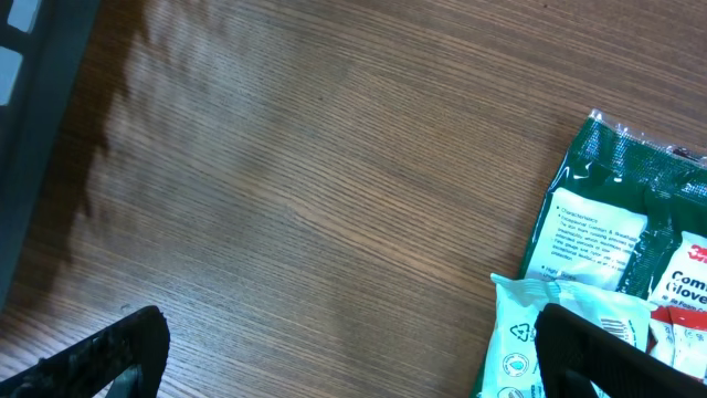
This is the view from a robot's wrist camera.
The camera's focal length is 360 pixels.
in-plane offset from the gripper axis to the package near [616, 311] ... right by 0.14 m and down by 0.06 m
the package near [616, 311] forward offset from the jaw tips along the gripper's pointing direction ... 0.07 m
